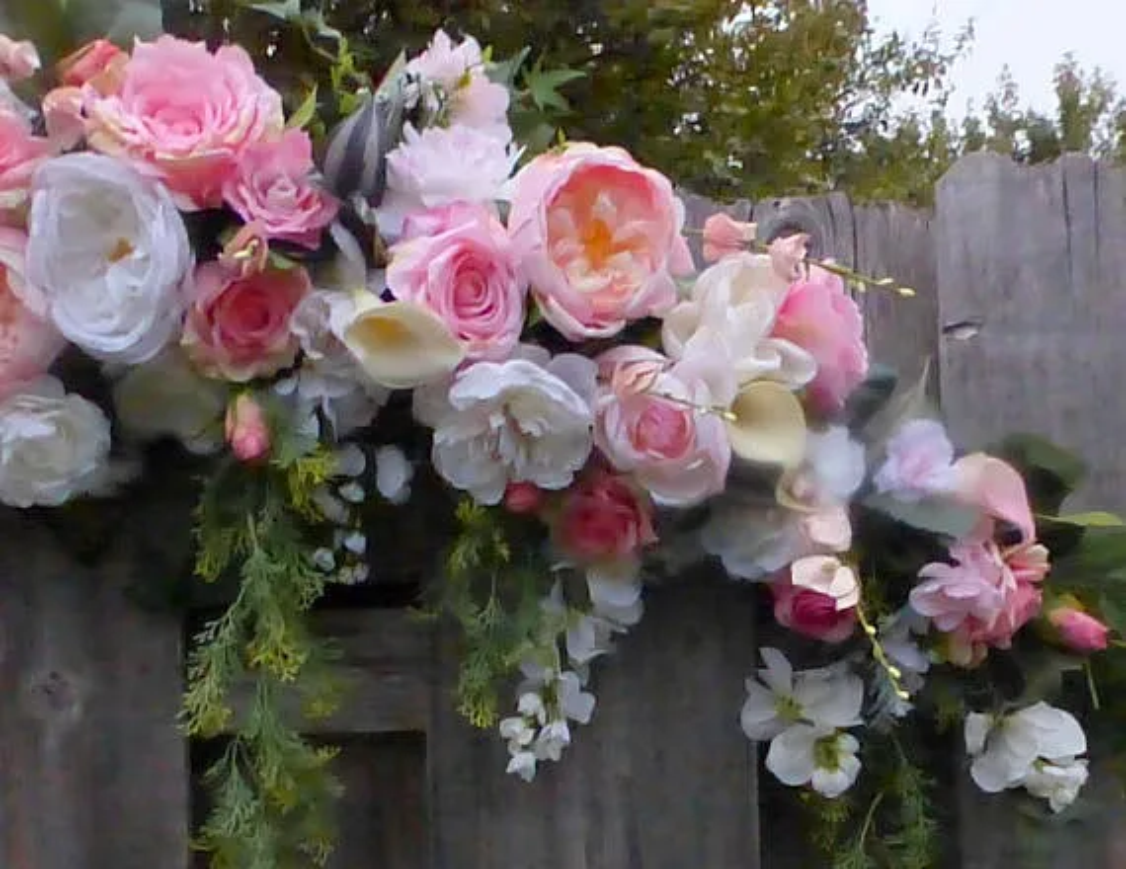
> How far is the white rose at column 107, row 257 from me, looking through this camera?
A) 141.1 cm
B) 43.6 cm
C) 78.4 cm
A)
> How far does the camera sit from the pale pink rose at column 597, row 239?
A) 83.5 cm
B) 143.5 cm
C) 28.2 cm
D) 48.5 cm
B)
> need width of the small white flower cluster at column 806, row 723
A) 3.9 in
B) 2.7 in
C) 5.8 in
B)
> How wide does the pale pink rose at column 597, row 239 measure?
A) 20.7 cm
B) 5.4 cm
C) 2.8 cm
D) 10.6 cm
D)
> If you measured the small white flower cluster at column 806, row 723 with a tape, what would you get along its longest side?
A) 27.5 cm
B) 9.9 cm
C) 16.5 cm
B)
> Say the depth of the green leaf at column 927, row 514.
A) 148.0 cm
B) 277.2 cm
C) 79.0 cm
A)
